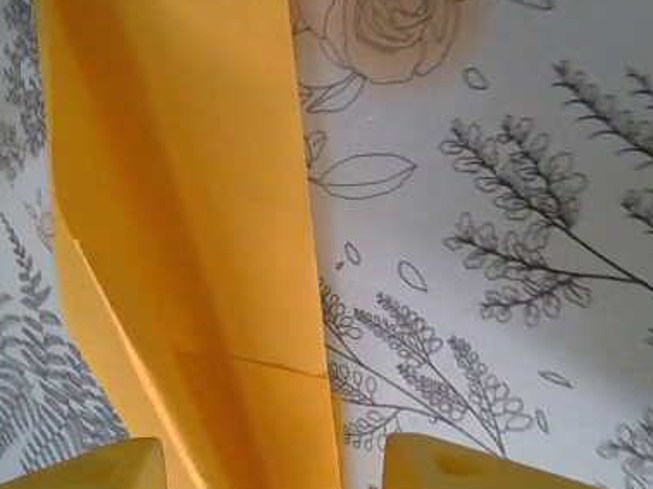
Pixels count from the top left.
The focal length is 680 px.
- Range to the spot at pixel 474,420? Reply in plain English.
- It's about 4.9 inches away.
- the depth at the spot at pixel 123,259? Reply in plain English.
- The camera is 6.7 inches from the spot at pixel 123,259.
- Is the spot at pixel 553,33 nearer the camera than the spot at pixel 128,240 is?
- Yes.
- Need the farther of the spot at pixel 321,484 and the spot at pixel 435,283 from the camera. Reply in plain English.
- I'd go with the spot at pixel 321,484.
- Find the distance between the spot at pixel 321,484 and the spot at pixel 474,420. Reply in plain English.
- Straight line: 1.6 inches.
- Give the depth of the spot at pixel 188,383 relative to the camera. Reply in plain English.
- Roughly 6.4 inches from the viewpoint.
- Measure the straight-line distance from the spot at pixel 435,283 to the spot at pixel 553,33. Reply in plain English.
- Estimated: 1.8 inches.
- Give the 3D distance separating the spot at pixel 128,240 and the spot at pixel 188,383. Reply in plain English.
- approx 1.5 inches
